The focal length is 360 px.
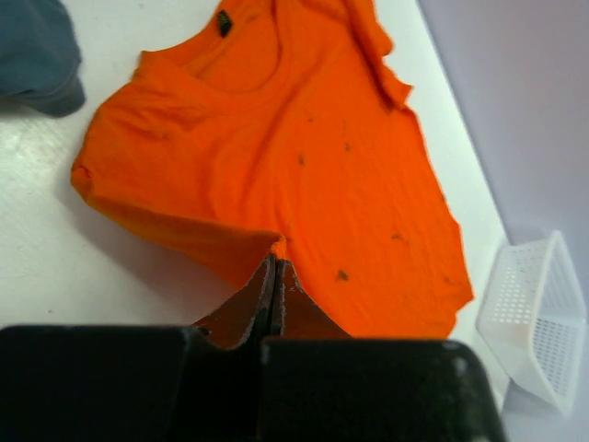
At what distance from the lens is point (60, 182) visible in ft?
0.816

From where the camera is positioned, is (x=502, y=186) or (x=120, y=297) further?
(x=502, y=186)

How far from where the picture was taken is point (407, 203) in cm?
52.3

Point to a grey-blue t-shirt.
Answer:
(37, 55)

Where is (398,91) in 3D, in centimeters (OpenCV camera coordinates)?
(13.8, -17.2, 46.7)

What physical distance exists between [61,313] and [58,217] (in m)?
0.067

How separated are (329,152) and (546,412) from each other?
82.4 cm

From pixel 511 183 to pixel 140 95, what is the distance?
68.2 cm

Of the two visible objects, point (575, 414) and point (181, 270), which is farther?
point (575, 414)

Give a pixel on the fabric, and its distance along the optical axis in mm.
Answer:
(277, 148), 366 mm

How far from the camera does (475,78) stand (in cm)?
57.9

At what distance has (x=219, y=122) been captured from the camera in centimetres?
32.3

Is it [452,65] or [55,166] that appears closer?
[55,166]

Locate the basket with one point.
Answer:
(538, 318)

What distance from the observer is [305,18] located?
391 millimetres

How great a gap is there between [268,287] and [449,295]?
578mm

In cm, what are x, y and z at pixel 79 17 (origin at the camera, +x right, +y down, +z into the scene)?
(-15.3, -14.7, 25.5)

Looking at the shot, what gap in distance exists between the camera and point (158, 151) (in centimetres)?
28.8

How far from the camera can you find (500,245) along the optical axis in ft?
2.500

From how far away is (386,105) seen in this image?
48.7 centimetres
